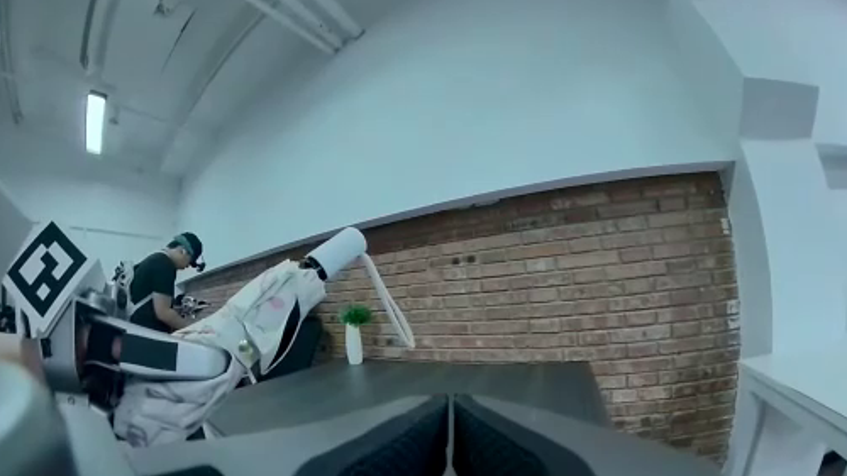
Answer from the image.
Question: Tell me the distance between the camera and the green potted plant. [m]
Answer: 1.174 metres.

